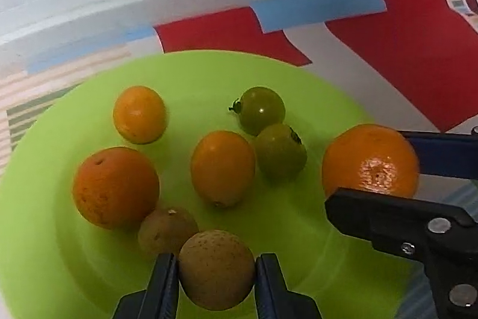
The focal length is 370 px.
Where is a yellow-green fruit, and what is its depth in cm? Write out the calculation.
Location: (215, 260)
Opposite edges: (216, 230), (216, 310)
Span in the image = 310 − 230 = 80 px
Actual span ≈ 2.6 cm
Distance from the camera = focal length × actual span ÷ span in the image = 370 × 2.6 ÷ 80 = 12.0 cm
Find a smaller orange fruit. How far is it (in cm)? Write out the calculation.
Location: (138, 110)
Opposite edges: (112, 114), (166, 114)
Span in the image = 166 − 112 = 54 px
Actual span ≈ 3.0 cm
Distance from the camera = focal length × actual span ÷ span in the image = 370 × 3.0 ÷ 54 = 20.6 cm
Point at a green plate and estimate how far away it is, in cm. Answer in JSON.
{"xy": [64, 273], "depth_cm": 15.6}
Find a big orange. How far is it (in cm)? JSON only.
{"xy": [369, 156], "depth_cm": 12.9}
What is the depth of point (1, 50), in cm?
23.4
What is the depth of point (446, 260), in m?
0.08
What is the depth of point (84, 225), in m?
0.18
